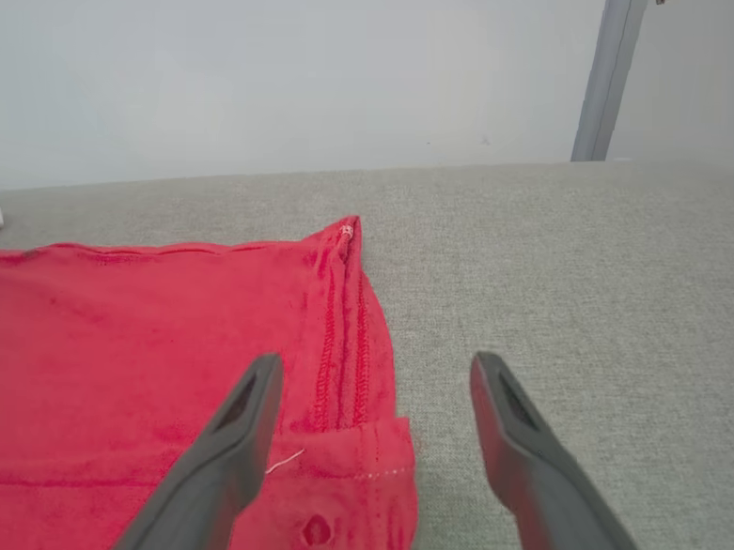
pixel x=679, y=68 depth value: 512 millimeters
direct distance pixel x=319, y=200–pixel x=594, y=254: 180 millimeters
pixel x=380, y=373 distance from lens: 203 millimeters
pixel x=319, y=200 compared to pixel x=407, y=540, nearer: pixel x=407, y=540
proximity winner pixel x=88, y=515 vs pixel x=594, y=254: pixel x=88, y=515
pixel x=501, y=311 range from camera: 232 millimeters
